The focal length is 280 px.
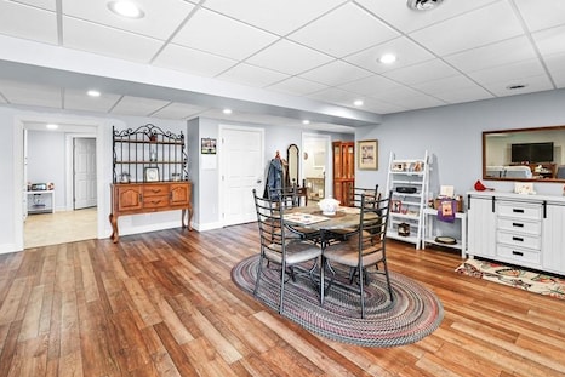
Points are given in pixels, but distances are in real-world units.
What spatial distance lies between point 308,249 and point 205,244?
2498 mm

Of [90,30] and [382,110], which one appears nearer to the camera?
[90,30]

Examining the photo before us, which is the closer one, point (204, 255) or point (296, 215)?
point (296, 215)

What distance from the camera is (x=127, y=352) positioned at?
7.57 feet

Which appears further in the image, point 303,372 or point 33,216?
point 33,216

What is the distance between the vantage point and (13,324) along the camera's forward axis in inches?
108

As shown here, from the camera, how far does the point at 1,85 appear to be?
3413 mm

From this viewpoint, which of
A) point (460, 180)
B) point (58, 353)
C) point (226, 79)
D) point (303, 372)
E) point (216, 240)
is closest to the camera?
point (303, 372)

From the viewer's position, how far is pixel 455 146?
426 cm

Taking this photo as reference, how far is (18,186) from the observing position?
15.6 ft

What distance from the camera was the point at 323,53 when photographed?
7.60 feet

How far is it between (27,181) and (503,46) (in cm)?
1041

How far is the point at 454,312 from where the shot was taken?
2.58 meters

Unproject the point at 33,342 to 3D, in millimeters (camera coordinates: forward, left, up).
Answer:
(2488, 1886, -1154)

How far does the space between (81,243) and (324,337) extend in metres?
4.75

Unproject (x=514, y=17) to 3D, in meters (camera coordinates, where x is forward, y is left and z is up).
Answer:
(1.62, -1.54, 1.13)

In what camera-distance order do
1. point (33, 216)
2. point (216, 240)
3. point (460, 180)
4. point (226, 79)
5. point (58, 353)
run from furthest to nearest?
point (33, 216) → point (216, 240) → point (460, 180) → point (226, 79) → point (58, 353)

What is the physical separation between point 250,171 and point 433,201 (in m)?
3.82

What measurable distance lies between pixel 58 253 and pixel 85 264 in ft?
2.84

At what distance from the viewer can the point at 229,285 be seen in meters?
3.34

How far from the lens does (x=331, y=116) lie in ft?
14.4

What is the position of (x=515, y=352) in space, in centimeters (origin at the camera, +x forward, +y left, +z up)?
(202, -171, -118)

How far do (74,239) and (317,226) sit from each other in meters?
4.87
